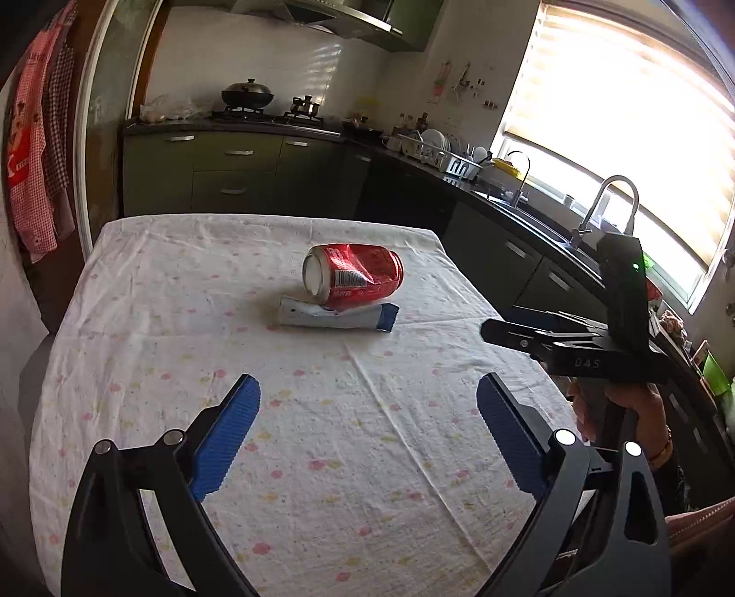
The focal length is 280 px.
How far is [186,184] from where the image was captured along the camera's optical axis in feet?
3.733

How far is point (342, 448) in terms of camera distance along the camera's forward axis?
0.196 meters

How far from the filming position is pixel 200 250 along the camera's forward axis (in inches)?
12.91

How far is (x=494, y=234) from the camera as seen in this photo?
35.49 inches

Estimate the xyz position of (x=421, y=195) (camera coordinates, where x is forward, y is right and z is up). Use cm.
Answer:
(113.9, 24.4, 46.2)

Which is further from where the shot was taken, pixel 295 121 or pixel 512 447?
pixel 295 121

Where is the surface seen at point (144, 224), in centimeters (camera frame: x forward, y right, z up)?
(30.2, -31.5, 11.3)

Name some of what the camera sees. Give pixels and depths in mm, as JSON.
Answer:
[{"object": "flattened white-and-blue tube", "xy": [337, 315], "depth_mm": 291}, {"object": "dented red soda can", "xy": [353, 274], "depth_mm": 300}]

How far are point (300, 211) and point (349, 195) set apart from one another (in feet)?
1.038

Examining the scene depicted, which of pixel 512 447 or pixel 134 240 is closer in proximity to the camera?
pixel 512 447

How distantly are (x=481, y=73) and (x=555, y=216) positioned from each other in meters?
1.018

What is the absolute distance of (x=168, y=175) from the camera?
1050 millimetres

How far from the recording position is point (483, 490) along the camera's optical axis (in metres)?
0.187

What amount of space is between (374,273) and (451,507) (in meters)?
0.250

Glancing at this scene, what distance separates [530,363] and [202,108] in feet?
6.535

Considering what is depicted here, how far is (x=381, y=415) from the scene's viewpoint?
0.229 meters

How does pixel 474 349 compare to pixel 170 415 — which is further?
pixel 474 349

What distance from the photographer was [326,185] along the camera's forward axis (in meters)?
1.608
